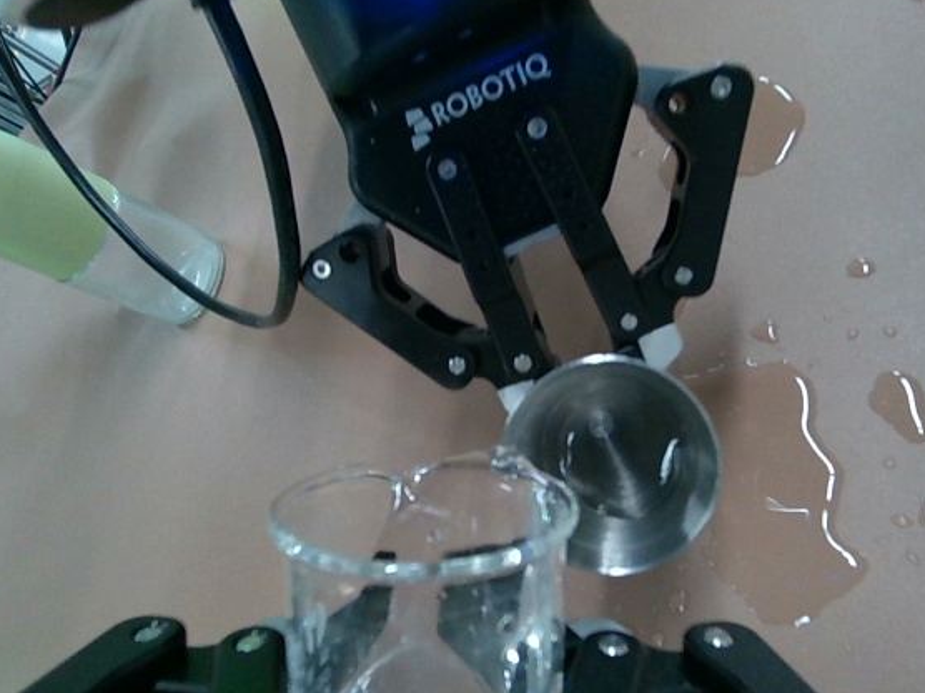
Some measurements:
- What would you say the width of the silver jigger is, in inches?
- 1.7in
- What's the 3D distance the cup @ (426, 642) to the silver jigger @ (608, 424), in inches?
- 3.6in
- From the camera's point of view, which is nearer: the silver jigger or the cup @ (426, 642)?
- the cup
